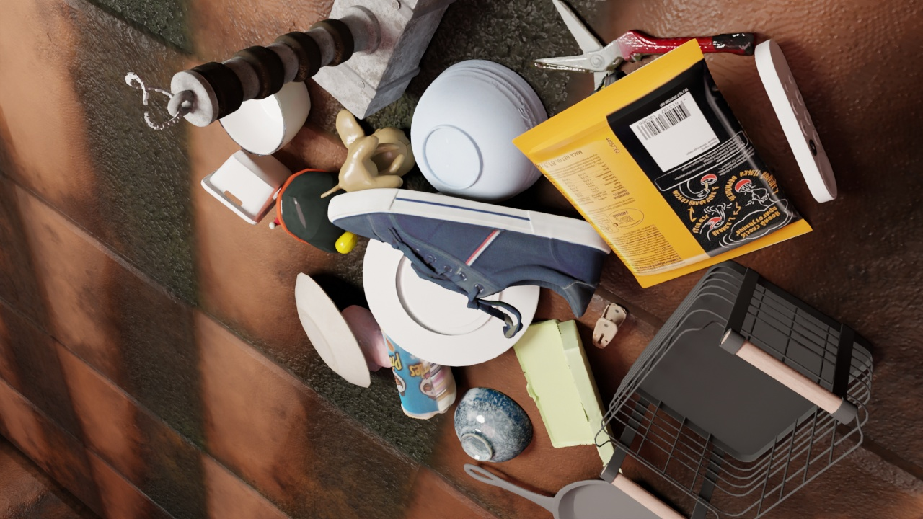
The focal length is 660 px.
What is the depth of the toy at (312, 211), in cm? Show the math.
Endpoints: (321, 170), (321, 250)
True span: about 10.0 cm
Span in pixels = 250 - 170 = 80 px
Distance = focal length * true span / span in pixels = 660 * 10.0 / 80 = 82.5 cm
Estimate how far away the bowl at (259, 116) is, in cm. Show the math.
Endpoints: (234, 141), (306, 86)
True span: about 10.8 cm
Span in pixels = sqrt((306 - 234)^2 + (141 - 86)^2) = 91 px
Distance = focal length * true span / span in pixels = 660 * 10.8 / 91 = 78.3 cm
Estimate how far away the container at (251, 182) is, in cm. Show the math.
Endpoints: (207, 175), (262, 218)
True span: about 8.8 cm
Span in pixels = sqrt((262 - 207)^2 + (218 - 175)^2) = 70 px
Distance = focal length * true span / span in pixels = 660 * 8.8 / 70 = 83.0 cm
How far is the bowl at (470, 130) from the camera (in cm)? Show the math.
Endpoints: (478, 59), (478, 200)
True span: about 14.1 cm
Span in pixels = 200 - 59 = 141 px
Distance = focal length * true span / span in pixels = 660 * 14.1 / 141 = 66.0 cm
